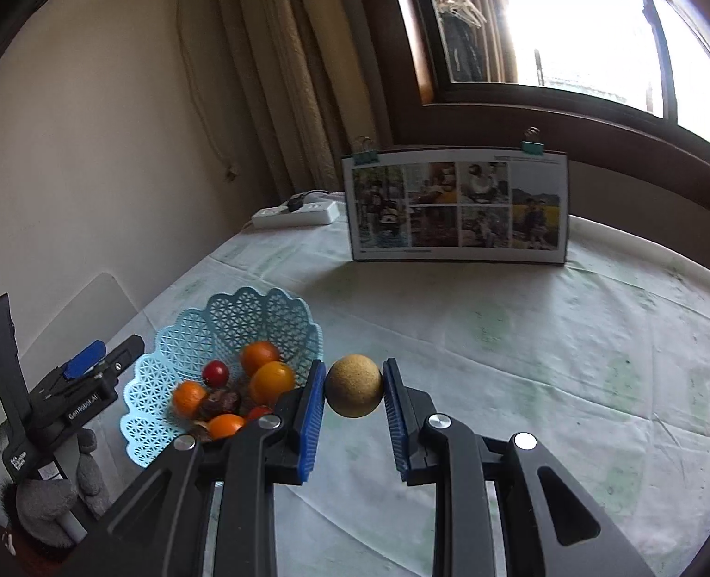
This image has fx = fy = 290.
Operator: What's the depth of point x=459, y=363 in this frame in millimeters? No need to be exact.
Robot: 232mm
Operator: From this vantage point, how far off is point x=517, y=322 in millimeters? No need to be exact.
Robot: 249mm
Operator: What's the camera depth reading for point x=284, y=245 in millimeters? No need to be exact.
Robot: 479mm
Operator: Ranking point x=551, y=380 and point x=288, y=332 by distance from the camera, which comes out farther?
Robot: point x=288, y=332
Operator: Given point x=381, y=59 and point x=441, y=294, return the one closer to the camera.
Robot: point x=441, y=294
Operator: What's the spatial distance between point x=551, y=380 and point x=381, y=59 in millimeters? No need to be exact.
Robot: 826mm
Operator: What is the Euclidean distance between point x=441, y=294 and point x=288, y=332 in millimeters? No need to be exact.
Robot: 168mm
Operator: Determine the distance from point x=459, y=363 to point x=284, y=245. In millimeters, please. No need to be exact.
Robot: 357mm
